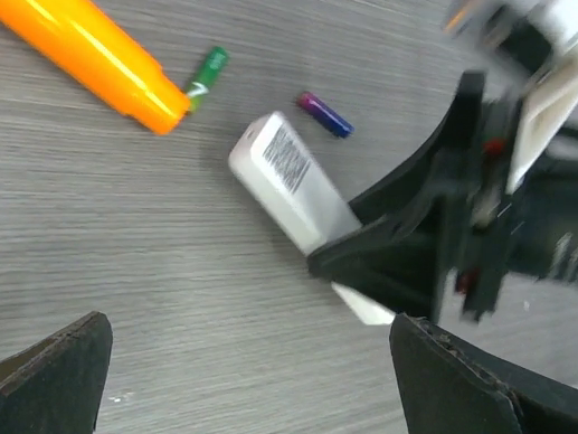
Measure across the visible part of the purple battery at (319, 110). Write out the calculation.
Actual size ≈ 4.2 cm
Edges: (301, 95), (348, 135)
Apparent size = sqrt((348 - 301)^2 + (135 - 95)^2) = 62 px
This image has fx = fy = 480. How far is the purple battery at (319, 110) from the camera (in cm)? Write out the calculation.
Depth = focal length * actual size / apparent size = 480 * 4.2 / 62 = 32.5 cm
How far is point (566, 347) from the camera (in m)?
0.514
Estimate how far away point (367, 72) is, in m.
0.344
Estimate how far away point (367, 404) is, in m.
0.356
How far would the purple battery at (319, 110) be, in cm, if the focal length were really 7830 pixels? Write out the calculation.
Depth = focal length * actual size / apparent size = 7830 * 4.2 / 62 = 530.4 cm
